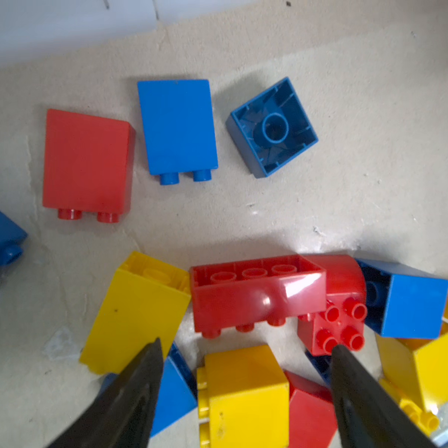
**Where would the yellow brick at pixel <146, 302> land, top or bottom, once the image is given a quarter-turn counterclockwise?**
bottom

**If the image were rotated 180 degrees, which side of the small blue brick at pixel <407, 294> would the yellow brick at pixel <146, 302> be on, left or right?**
right

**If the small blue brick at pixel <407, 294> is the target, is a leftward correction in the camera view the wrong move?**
yes

